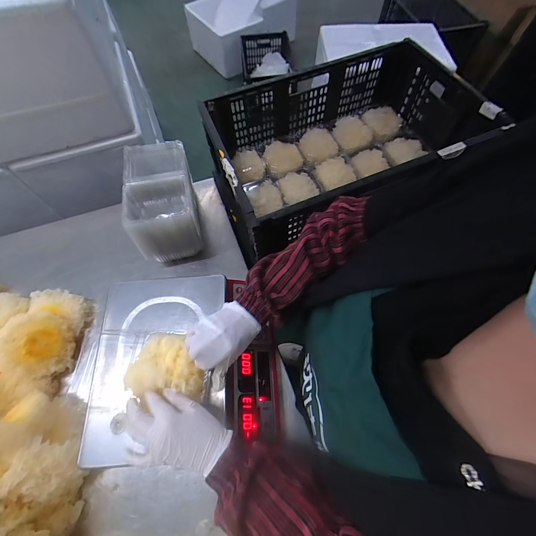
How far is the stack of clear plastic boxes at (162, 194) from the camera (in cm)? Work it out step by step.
Edge pixels: (151, 144), (166, 263)
True size ≈ 27.8 cm
Size in the image = sqrt((166 - 151)^2 + (263 - 144)^2) = 120 px
Focal length ≈ 270 px
Distance from the camera = focal length * true size / size in the image = 270 * 27.8 / 120 = 62.5 cm
